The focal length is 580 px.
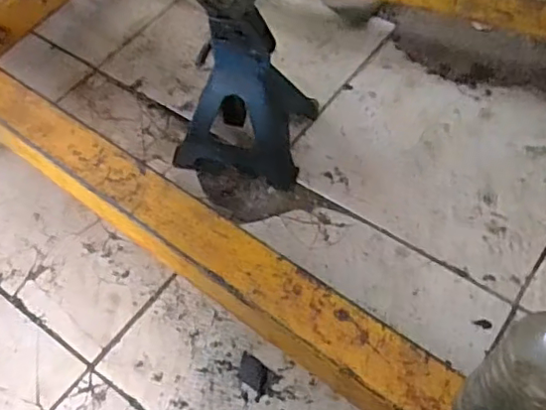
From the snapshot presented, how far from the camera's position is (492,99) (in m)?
0.959

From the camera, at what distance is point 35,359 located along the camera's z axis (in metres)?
0.741

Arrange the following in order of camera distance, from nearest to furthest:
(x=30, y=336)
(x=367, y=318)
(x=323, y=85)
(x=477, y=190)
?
(x=367, y=318) → (x=30, y=336) → (x=477, y=190) → (x=323, y=85)

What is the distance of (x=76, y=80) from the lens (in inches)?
39.87

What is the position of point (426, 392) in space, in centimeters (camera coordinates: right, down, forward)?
(14.7, 18.0, 56.2)

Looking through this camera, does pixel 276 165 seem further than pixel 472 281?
Yes

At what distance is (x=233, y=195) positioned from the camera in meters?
0.900

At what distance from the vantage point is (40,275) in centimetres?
81.2

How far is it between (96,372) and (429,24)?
0.805 meters

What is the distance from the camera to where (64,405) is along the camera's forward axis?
0.710m

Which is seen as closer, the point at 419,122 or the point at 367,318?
the point at 367,318

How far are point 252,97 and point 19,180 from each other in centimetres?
39.2

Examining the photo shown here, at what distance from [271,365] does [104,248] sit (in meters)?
0.296

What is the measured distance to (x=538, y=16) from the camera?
34.59 inches

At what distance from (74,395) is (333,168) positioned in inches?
19.40

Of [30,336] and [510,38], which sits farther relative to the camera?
[510,38]

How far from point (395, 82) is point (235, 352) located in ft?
1.725

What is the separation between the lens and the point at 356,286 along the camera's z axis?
0.802 m

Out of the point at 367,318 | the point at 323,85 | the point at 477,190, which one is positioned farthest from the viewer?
the point at 323,85

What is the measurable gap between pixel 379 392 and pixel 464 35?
700 mm

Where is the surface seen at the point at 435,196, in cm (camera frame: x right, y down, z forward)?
(23.7, -1.3, 86.7)

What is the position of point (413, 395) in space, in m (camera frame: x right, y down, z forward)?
(0.134, 0.183, 0.560)

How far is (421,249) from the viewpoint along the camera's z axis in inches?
32.87
